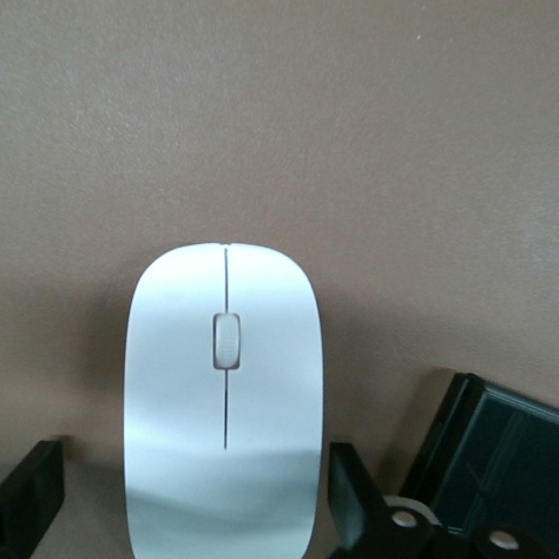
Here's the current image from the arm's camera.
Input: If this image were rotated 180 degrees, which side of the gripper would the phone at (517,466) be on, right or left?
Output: left
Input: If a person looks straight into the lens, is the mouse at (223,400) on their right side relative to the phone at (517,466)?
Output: yes
